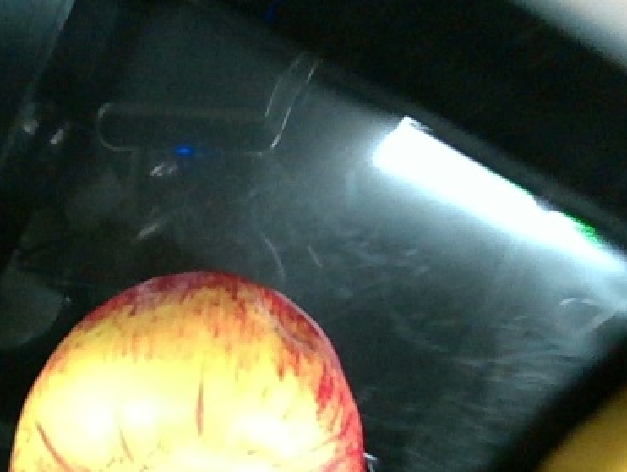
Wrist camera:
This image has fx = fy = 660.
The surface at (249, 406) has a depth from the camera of 4.2 in.
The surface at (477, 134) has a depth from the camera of 8.0 in.
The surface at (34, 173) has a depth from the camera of 7.4 in.
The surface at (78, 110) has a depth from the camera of 7.4 in.
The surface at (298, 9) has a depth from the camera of 6.5 in.
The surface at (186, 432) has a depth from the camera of 4.1 in.
